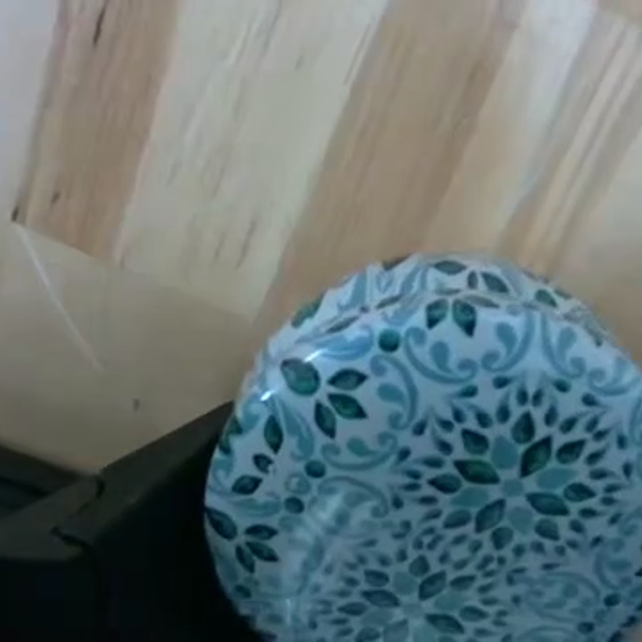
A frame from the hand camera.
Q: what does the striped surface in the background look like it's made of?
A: it looks like wood, or something with a wood-grain finish.
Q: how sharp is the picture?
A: a bit soft and blurry
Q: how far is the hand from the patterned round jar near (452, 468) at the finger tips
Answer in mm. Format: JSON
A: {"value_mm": 40}
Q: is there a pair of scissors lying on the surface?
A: no, there aren't any scissors in view.
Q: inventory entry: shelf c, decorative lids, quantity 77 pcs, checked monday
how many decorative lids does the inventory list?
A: 77 pcs
